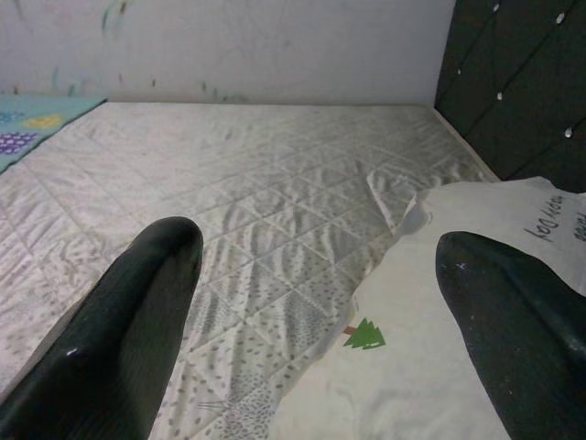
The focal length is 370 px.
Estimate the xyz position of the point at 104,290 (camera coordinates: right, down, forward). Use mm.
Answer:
(-34, 13, 66)

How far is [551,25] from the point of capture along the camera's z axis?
2.360 ft

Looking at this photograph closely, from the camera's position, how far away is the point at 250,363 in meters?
0.49

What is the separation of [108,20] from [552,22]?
4.074 feet

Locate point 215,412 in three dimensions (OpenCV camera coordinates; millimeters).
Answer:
(-95, 230, 438)

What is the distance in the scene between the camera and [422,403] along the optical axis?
310 mm

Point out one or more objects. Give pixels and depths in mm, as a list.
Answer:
- pillow (413, 316): 376 mm

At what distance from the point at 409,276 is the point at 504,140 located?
61.5 centimetres

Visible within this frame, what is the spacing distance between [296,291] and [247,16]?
976 mm

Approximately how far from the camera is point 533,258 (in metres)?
0.08

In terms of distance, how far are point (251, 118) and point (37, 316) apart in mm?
830

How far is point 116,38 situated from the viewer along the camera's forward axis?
123.9 centimetres

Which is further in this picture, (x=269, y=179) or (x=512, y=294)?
(x=269, y=179)

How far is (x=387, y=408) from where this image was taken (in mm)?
317

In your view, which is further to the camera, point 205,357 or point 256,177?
point 256,177

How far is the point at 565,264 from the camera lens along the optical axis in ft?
1.34

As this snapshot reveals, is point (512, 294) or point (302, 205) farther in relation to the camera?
point (302, 205)

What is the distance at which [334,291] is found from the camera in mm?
598
